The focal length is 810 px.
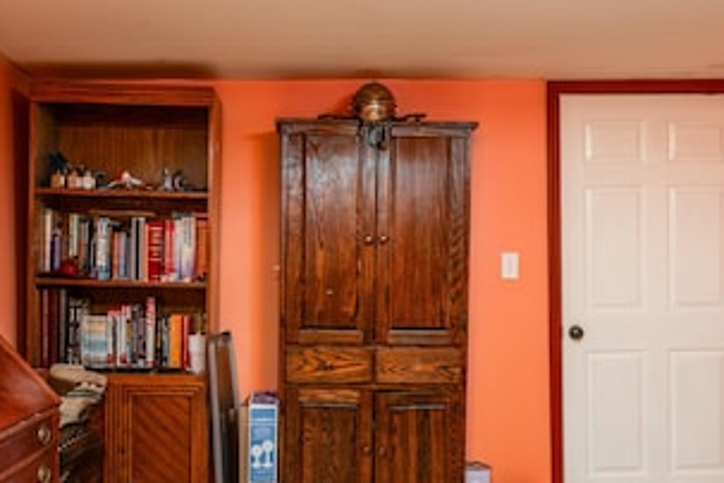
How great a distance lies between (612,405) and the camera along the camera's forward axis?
4152mm

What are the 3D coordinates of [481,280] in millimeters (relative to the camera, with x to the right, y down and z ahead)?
(635, 211, 4213)

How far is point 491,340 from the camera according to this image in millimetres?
4195

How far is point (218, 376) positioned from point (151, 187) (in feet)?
3.46

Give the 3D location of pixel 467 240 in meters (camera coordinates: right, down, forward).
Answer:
(0.51, 0.00, 3.88)

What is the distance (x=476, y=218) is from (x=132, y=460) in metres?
2.08

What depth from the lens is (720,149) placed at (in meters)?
4.18

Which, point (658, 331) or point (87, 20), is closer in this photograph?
point (87, 20)

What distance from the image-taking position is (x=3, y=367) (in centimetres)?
252

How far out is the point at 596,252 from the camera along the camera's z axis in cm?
419

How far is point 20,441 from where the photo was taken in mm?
2370

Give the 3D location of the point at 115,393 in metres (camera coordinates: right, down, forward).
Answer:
(-1.15, 0.72, 3.88)

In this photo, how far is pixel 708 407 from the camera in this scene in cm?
413

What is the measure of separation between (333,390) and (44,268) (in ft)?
4.95

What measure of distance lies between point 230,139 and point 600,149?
1954mm

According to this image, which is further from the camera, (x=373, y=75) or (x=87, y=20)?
(x=373, y=75)

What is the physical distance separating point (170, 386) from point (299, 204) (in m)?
1.06

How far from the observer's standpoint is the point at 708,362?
4143 millimetres

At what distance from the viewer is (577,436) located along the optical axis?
4.15 m

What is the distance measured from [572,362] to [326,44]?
6.70 ft

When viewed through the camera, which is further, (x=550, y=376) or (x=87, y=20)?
(x=550, y=376)
